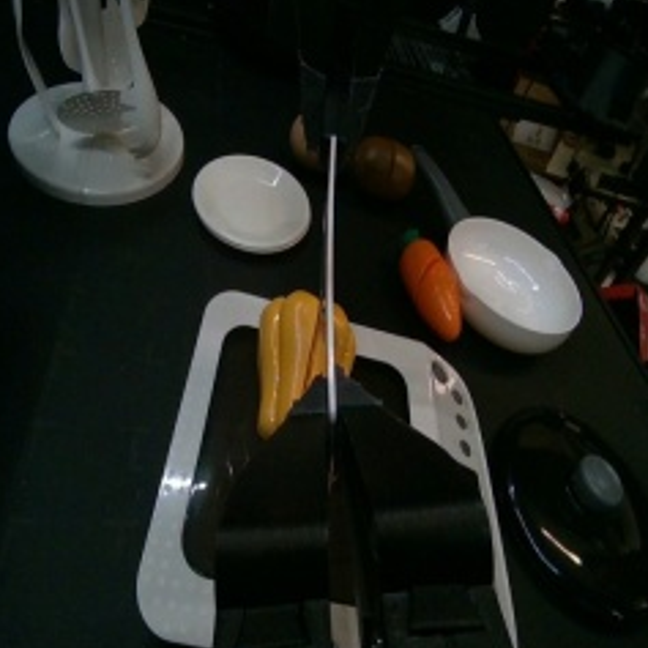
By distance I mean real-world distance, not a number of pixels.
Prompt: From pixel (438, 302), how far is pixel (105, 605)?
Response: 10.6in

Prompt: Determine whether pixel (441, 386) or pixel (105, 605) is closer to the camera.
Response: pixel (105, 605)

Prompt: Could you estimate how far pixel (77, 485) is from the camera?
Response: 8.7in

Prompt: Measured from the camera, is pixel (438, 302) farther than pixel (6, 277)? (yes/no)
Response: yes

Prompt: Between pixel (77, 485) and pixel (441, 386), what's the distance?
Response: 9.0in

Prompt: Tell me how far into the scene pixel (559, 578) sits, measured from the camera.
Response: 9.9in

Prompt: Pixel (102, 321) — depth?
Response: 11.0in

